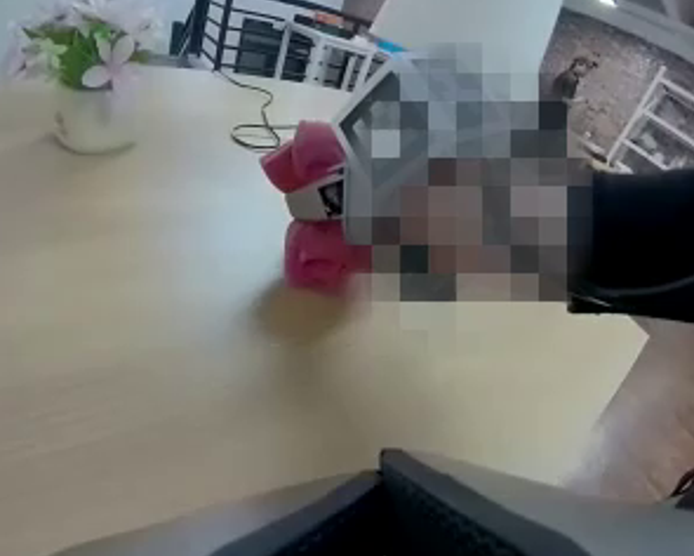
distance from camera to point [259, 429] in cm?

21.6 cm

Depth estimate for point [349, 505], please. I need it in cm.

8.5 cm

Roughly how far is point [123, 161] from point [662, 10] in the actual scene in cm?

563.6 cm

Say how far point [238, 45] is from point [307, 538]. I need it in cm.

417.2 cm

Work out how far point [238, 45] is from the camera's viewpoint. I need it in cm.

324.5 cm

